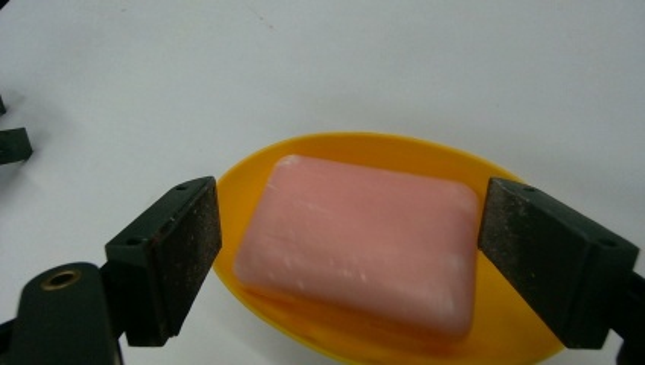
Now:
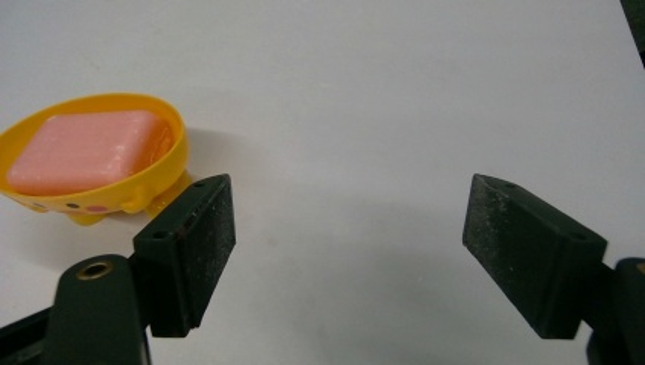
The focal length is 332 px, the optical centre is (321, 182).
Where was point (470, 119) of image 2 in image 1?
out of view
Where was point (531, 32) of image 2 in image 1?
out of view
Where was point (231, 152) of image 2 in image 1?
hidden
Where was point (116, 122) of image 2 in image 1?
[422, 198]
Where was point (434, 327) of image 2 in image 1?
out of view
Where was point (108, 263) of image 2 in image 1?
on the gripper
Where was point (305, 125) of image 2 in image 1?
out of view
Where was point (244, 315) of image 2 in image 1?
out of view
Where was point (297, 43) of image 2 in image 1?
[611, 18]
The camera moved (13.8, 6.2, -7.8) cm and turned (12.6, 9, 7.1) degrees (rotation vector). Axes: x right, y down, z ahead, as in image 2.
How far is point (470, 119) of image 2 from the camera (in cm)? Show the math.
Same point in image 1: out of view, so can't triangulate
Depth by eye ≈ 21.8 cm
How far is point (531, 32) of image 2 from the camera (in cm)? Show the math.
Same point in image 1: out of view, so can't triangulate
Depth by eye ≈ 25.5 cm
